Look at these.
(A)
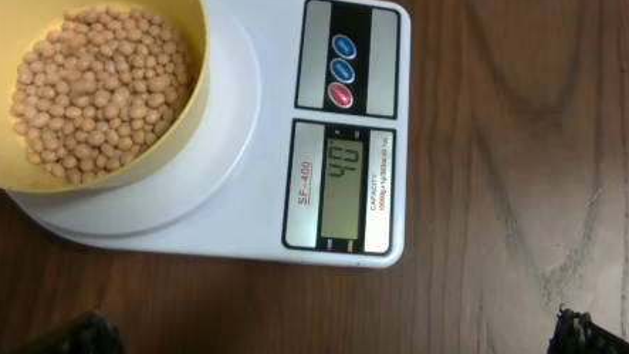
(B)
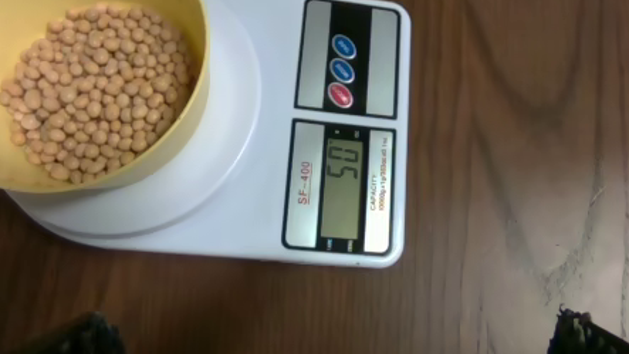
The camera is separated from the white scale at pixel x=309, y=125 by 0.245 m.
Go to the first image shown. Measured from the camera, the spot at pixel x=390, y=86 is 0.255 m away.
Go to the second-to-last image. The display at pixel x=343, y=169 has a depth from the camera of 0.241 m.
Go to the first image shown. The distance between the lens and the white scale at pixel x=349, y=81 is 0.254 m.
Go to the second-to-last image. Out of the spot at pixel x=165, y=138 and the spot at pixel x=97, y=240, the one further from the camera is the spot at pixel x=97, y=240.
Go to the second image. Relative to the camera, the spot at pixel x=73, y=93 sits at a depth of 0.222 m.
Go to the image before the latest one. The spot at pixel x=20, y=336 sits 0.247 m from the camera.
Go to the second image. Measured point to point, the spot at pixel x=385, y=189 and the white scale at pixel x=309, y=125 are 0.053 m apart.
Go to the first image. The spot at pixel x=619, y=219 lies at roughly 0.245 m from the camera.
